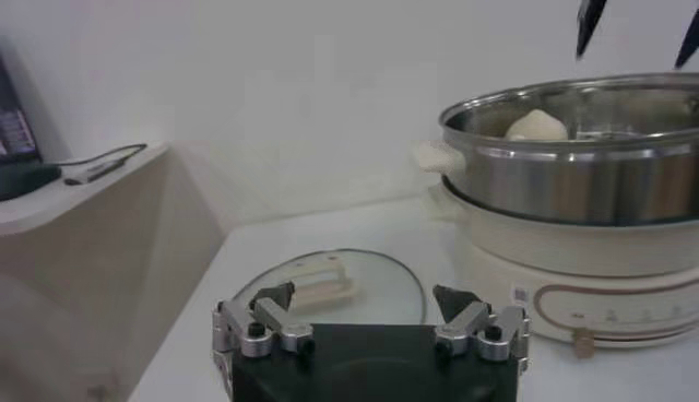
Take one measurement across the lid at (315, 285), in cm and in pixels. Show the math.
True span ~ 26.3 cm
Opposite edges: (248, 284), (421, 287)
Span in pixels = sqrt((421 - 248)**2 + (287 - 284)**2) = 173 px
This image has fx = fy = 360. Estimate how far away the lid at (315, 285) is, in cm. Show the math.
Distance from the camera = focal length * true span / span in pixels = 360 * 26.3 / 173 = 54.7 cm
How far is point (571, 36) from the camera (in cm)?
62.3
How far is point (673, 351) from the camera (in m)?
0.343
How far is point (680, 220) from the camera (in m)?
0.276
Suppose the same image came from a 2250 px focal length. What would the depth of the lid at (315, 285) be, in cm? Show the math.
Distance from the camera = focal length * true span / span in pixels = 2250 * 26.3 / 173 = 342.1 cm
